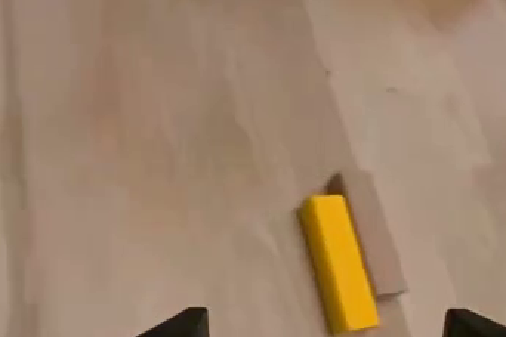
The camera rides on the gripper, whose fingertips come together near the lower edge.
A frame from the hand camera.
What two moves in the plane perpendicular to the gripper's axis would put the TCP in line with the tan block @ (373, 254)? 0.04 m right, 0.04 m down
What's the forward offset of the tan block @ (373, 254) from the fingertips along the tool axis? about 0.15 m
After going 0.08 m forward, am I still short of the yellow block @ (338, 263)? yes
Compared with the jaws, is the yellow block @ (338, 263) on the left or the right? right
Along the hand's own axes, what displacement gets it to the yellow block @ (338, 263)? 0.02 m right, 0.04 m down, 0.14 m forward
